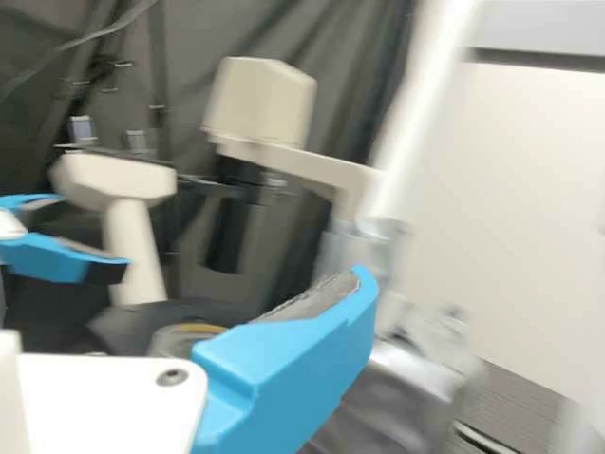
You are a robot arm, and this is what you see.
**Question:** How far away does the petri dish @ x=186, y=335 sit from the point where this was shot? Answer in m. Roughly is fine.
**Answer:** About 0.41 metres.

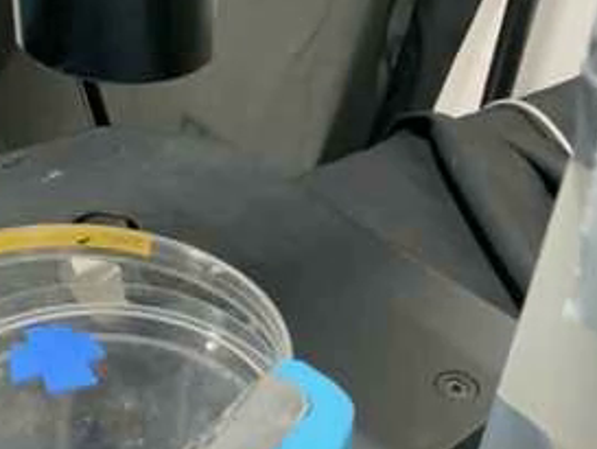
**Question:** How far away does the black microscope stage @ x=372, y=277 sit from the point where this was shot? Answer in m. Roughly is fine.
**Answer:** About 0.31 metres.

